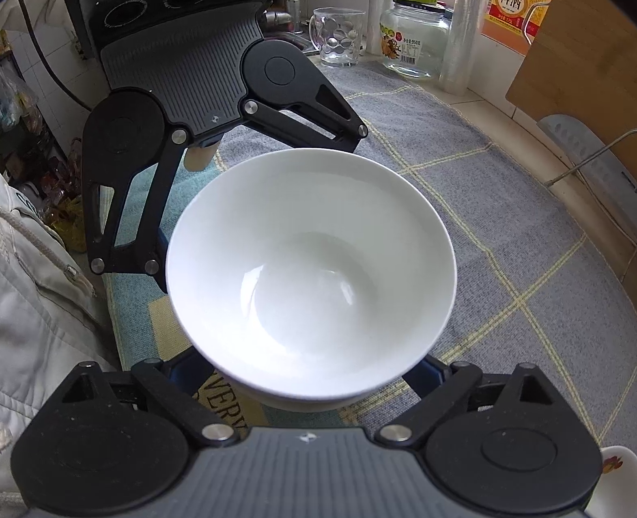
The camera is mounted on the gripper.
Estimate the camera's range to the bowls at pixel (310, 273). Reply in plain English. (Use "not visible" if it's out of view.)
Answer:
Depth: 14.1 centimeters.
